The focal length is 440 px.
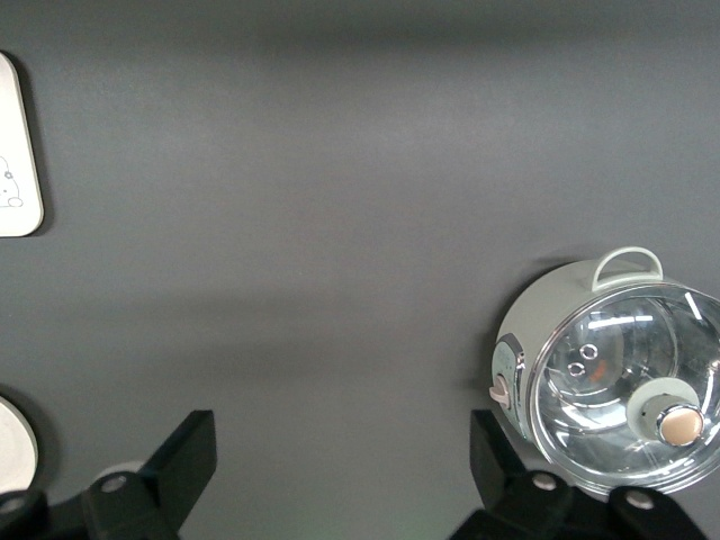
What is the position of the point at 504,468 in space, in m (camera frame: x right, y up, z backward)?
(0.037, -0.051, -0.113)

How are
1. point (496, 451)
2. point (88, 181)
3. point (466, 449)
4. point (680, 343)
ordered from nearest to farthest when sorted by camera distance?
point (496, 451) < point (680, 343) < point (88, 181) < point (466, 449)

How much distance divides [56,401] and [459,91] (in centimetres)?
67.5

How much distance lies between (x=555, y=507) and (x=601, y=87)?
54.6cm

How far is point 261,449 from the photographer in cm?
61.6

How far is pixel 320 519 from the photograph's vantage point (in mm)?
641

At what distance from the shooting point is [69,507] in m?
0.107

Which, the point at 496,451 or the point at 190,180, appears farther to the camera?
the point at 190,180

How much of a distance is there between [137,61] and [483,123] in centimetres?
41.3

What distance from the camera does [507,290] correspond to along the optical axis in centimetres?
56.2

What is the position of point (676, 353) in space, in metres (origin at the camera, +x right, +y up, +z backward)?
(0.354, -0.093, -0.487)

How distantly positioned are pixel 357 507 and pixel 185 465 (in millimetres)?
588

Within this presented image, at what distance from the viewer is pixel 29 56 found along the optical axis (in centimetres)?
50.5

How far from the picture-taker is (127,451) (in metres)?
0.619

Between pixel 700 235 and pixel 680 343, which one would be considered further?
pixel 700 235

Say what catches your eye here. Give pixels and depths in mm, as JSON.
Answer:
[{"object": "pot", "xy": [613, 371], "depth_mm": 511}]

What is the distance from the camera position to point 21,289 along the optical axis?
56.7 cm

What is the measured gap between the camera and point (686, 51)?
1.634 ft
